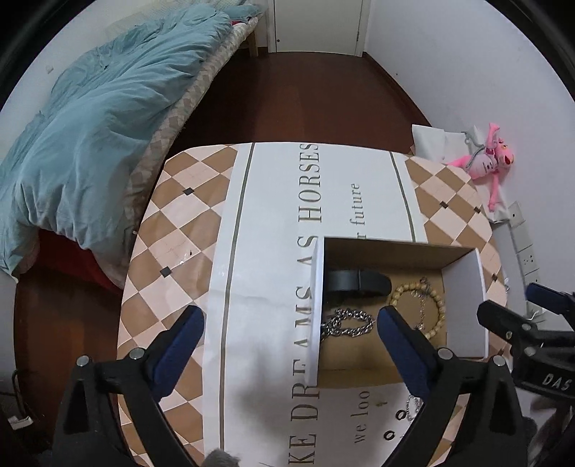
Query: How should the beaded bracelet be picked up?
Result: Grip it gently and lift it slowly so the string doesn't snag or break.
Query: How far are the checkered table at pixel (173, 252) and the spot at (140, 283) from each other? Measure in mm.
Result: 63
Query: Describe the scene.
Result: A table with a checkered pattern and printed lettering holds an open box with jewellery inside and a few small items beside it. A pink plush toy sits near the wall on the right, and a bed with blue bedding is on the left. Black gripper fingers reach in from the lower edge and the right side.
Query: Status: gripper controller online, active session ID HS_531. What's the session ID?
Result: The active session ID is HS_531.
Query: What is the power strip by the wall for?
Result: It is used to plug in several electrical devices at once.
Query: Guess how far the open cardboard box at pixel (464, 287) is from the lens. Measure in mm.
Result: 187
